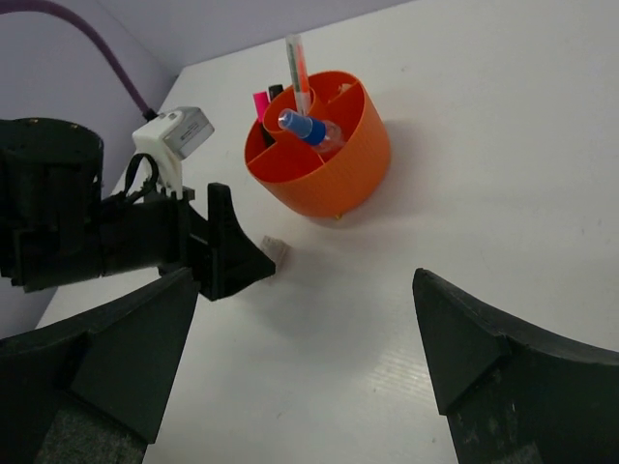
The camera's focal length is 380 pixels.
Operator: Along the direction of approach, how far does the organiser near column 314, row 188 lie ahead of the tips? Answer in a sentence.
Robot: Along the gripper's pointing direction, the organiser near column 314, row 188 lies ahead of the fingertips by 0.188 m.
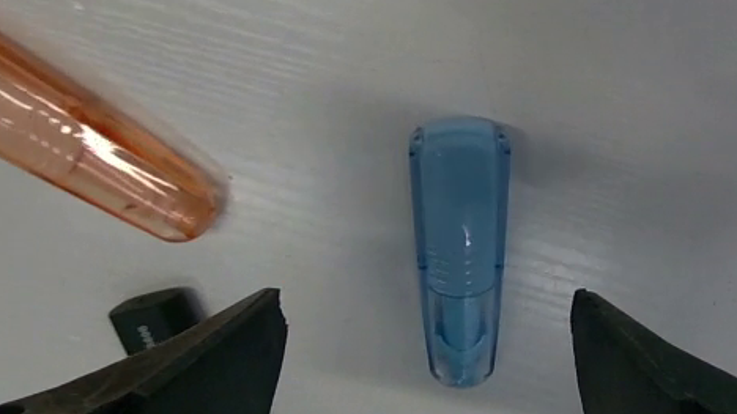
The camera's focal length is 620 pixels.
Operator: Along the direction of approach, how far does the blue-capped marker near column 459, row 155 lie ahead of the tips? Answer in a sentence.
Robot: Along the gripper's pointing direction, the blue-capped marker near column 459, row 155 lies ahead of the fingertips by 0.035 m.
